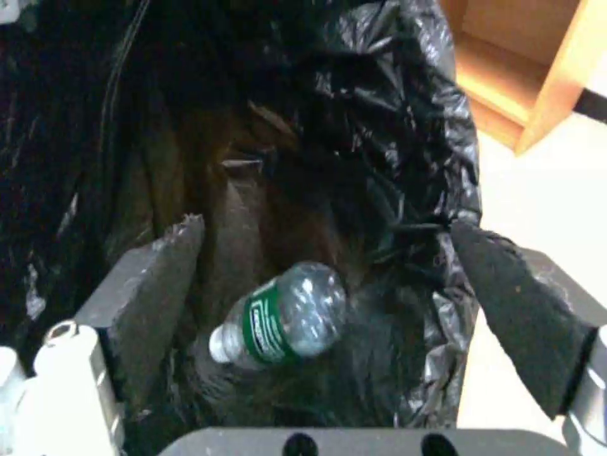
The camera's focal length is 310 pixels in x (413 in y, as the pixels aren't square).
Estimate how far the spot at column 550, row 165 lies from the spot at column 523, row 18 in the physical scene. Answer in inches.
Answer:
About 15.2 inches apart.
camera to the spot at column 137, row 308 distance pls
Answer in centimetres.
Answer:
Estimated at 7.5 centimetres.
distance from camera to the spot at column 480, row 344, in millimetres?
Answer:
Around 463 millimetres.
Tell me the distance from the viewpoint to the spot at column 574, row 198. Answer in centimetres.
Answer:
Looks like 66.0 centimetres.
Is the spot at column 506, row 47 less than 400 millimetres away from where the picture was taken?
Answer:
Nope
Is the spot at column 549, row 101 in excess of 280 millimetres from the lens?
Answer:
Yep
